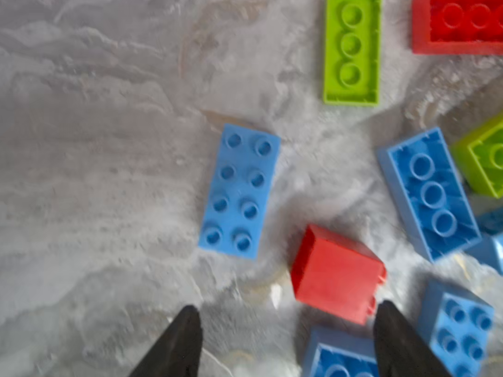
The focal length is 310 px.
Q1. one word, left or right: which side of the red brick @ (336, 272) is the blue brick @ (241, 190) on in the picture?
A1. left

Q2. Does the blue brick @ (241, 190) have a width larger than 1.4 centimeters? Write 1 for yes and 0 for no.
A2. 1

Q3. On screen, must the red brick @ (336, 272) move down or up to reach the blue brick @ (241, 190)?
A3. up

